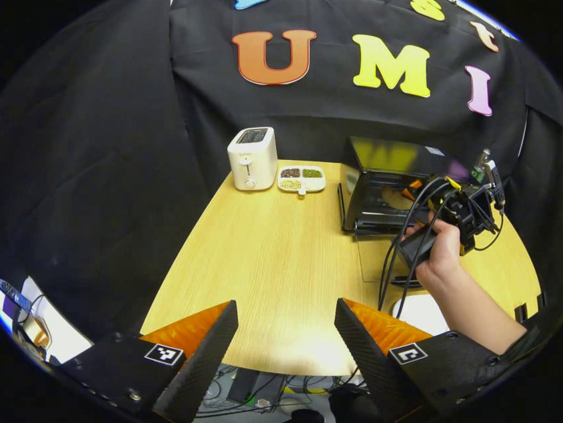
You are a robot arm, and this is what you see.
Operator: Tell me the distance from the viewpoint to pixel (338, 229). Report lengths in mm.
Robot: 493 mm
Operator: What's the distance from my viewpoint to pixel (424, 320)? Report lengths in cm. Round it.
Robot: 28 cm
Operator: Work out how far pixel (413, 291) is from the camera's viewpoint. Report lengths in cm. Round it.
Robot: 34 cm
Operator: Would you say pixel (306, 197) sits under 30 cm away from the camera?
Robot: nope
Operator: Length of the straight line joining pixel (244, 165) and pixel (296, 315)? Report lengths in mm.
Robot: 428 mm
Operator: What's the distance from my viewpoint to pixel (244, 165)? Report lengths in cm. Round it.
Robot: 55 cm
